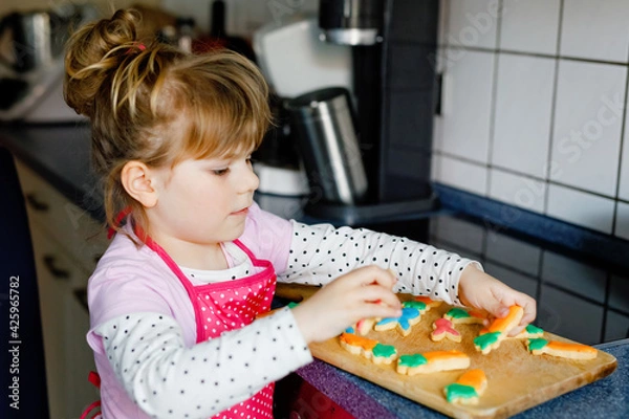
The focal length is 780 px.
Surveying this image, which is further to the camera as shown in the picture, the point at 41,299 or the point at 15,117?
the point at 15,117

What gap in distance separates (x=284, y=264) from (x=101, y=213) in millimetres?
444

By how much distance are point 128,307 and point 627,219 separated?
2.71 ft

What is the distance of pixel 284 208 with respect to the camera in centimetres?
154

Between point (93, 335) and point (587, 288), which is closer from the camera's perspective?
point (93, 335)

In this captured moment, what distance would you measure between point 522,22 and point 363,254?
0.59 m

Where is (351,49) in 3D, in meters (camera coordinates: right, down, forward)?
(0.07, -0.32, 1.57)

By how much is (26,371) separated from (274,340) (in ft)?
2.38

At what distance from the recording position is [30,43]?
2.32 metres

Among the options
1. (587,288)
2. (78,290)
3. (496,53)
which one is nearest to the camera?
(587,288)

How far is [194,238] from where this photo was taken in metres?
0.90

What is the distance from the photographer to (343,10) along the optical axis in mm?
1401

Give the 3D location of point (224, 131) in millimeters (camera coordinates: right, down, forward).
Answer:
(-96, -84, 839)

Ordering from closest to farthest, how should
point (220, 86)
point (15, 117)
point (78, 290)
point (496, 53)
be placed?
point (220, 86) → point (496, 53) → point (78, 290) → point (15, 117)

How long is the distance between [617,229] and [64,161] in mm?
1242

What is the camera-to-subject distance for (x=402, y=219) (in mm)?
1502

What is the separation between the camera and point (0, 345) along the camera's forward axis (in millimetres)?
1218

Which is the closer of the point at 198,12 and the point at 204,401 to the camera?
the point at 204,401

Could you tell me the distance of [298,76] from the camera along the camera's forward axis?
162cm

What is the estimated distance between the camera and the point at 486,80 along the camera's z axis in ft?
4.81

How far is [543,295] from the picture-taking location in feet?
3.74

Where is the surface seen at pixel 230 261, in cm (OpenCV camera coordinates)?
(-11, 7, 99)

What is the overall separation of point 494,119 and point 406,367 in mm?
795
